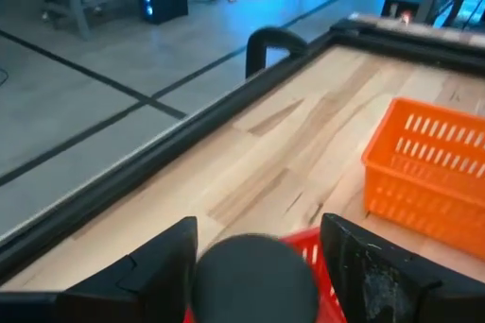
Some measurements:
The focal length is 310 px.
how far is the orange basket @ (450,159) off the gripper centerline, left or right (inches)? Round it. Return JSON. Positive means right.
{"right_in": 7}

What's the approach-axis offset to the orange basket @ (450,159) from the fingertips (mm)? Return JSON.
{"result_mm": 172}

